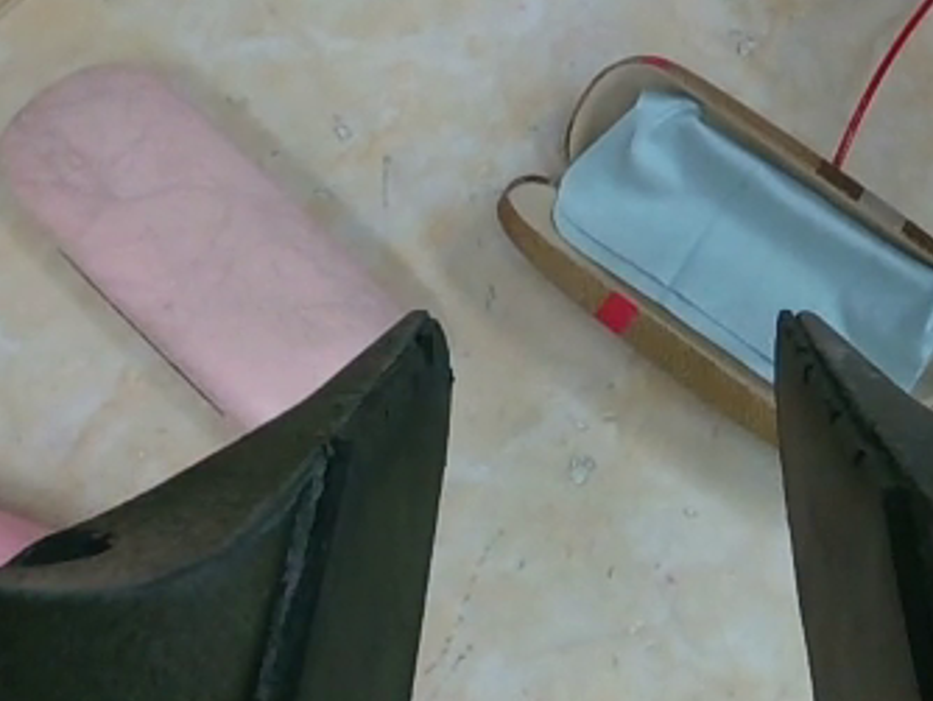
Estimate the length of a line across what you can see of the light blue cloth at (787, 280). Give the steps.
Real span ~ 13.1 cm
Edge pixels: (591, 145), (920, 372)
Apparent span = sqrt((920 - 591)**2 + (372 - 145)**2) = 400 px
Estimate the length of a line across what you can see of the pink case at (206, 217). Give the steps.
Real span ~ 5.9 cm
Edge pixels: (117, 306), (256, 168)
Apparent span = sqrt((256 - 117)**2 + (306 - 168)**2) = 196 px
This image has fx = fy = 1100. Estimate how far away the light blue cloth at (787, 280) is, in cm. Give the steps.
Distance from the camera = focal length * real span / apparent span = 1100 * 13.1 / 400 = 36.0 cm
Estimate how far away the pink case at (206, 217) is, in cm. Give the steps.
Distance from the camera = focal length * real span / apparent span = 1100 * 5.9 / 196 = 33.1 cm
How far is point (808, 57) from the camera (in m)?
0.421
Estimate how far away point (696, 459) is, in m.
0.368
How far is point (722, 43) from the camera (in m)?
0.418
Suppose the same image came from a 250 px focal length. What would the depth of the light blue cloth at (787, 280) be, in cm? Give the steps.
Distance from the camera = focal length * real span / apparent span = 250 * 13.1 / 400 = 8.2 cm
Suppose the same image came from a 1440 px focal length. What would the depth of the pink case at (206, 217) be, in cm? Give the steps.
Distance from the camera = focal length * real span / apparent span = 1440 * 5.9 / 196 = 43.3 cm
